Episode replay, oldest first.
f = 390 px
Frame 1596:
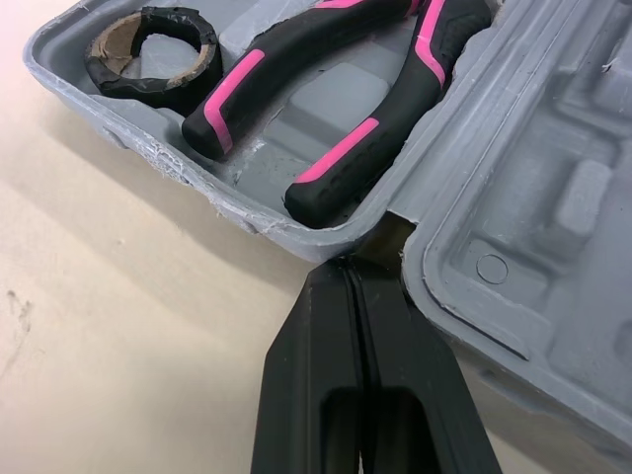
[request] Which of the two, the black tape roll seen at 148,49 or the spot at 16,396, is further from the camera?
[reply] black tape roll seen at 148,49
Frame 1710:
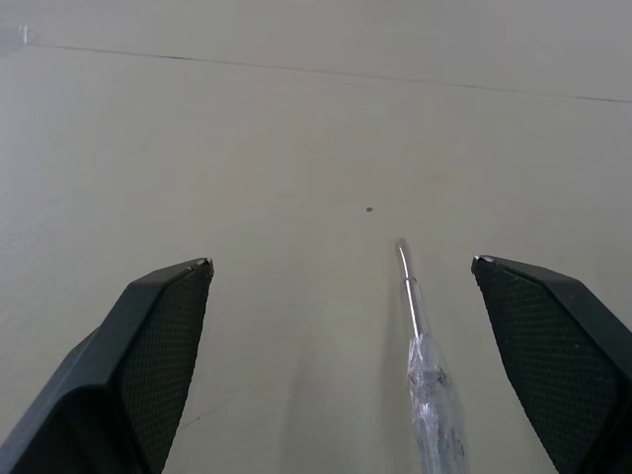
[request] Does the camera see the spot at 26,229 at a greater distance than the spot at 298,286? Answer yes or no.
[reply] Yes.
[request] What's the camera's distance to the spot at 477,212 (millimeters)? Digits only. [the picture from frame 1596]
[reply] 90
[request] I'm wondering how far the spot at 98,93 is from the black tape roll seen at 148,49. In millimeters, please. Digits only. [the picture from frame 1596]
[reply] 22
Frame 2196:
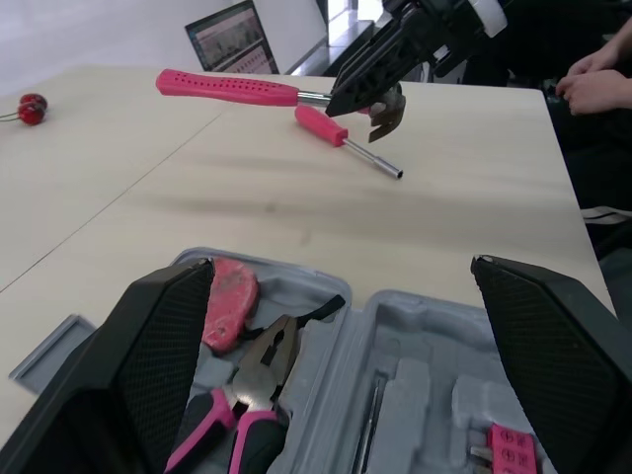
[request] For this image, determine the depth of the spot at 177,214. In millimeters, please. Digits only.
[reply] 337
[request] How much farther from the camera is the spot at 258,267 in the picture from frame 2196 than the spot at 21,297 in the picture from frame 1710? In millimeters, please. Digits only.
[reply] 94
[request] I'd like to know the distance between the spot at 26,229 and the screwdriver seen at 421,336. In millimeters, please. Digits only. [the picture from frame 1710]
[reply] 189
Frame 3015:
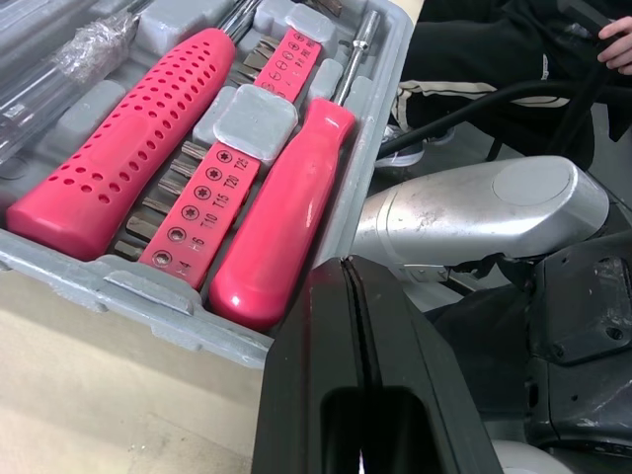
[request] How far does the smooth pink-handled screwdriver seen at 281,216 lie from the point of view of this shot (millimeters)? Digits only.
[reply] 107
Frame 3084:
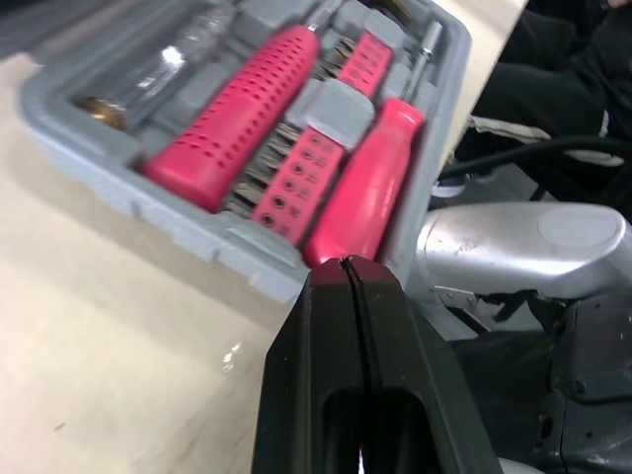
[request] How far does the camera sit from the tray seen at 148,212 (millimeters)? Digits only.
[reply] 103
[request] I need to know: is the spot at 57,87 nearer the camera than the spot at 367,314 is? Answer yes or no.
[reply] No.
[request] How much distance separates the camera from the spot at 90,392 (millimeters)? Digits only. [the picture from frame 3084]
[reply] 94
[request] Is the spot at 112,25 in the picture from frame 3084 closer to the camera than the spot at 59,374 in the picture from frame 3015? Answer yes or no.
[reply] No.
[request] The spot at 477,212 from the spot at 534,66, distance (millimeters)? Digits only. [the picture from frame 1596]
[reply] 47
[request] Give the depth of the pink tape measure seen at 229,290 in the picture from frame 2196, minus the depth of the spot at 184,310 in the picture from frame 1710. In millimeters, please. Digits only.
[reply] 146
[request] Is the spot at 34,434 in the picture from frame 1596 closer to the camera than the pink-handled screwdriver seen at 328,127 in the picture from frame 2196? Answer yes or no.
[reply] Yes.
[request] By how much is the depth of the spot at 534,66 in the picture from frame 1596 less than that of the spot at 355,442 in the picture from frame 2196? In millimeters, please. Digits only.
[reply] 60
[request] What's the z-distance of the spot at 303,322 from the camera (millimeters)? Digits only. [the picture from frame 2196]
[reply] 222
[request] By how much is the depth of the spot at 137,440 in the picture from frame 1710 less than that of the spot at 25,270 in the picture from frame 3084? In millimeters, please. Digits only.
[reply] 37
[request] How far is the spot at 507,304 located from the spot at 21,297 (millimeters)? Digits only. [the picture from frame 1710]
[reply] 181
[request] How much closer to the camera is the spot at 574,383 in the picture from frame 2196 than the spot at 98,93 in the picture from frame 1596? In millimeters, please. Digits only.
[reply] 54
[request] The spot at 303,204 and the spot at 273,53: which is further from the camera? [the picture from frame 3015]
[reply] spot at 273,53
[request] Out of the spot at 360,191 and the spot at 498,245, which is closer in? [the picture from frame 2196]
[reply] spot at 498,245
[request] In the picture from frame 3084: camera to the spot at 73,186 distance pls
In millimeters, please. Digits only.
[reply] 111
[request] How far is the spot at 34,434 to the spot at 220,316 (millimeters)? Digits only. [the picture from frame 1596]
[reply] 47
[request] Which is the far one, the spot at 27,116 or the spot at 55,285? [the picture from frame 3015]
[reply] spot at 27,116
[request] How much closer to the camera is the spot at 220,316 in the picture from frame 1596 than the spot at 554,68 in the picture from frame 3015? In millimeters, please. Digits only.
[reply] 563
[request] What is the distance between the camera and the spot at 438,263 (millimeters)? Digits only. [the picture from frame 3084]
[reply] 331
